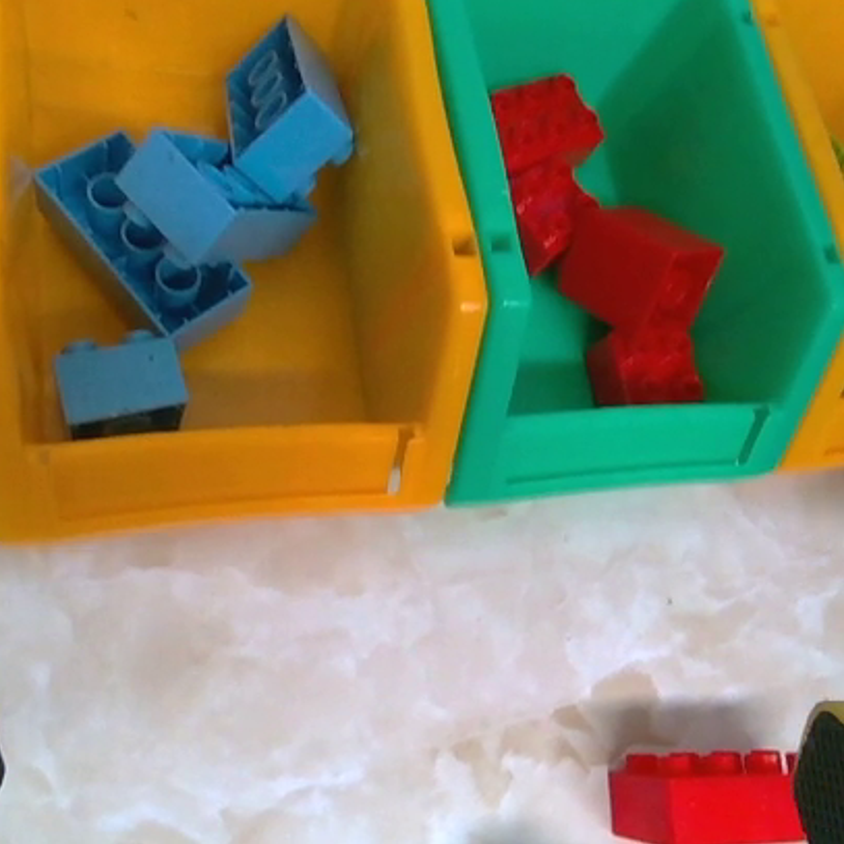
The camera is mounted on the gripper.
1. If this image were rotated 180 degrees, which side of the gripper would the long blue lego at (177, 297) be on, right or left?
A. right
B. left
A.
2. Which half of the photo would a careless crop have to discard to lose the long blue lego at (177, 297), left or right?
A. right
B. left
B.
